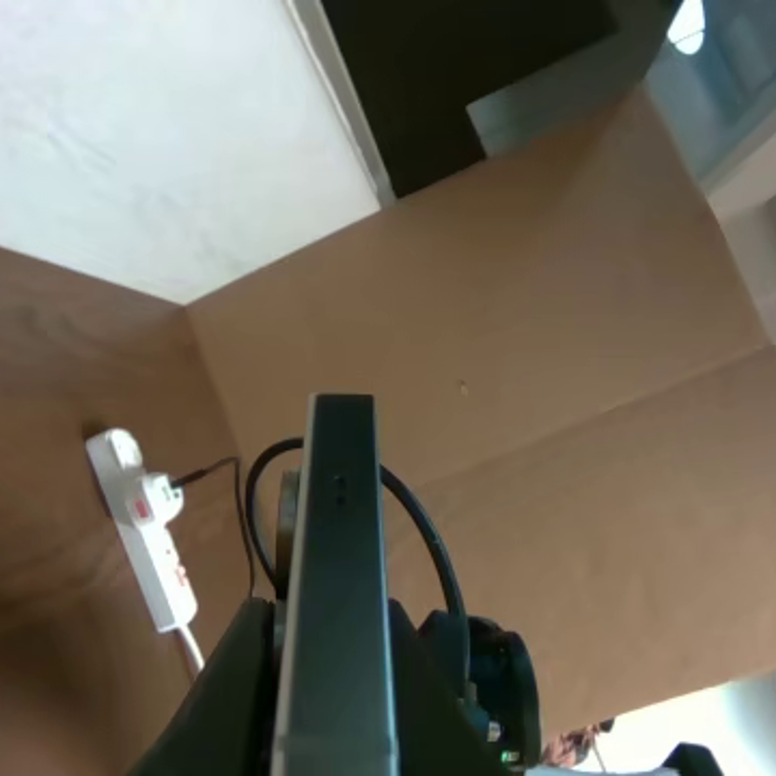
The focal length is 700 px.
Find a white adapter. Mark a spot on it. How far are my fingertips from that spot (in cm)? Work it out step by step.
Where the fingertips would meet: at (322, 636), depth: about 9.5 cm
White adapter: at (143, 499), depth: about 67.9 cm
Ahead = object depth - fingertip depth = 67.9 - 9.5 = 58.4 cm
Right of the fingertips: about -18.0 cm
Down from the fingertips: about 7.3 cm
Straight-line distance = sqrt(ahead^2 + right^2 + down^2) = sqrt(58.4^2 + (-18.0)^2 + 7.3^2) = 61.5 cm
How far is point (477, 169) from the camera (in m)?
1.02
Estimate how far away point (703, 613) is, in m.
0.93
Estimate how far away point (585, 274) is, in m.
0.98
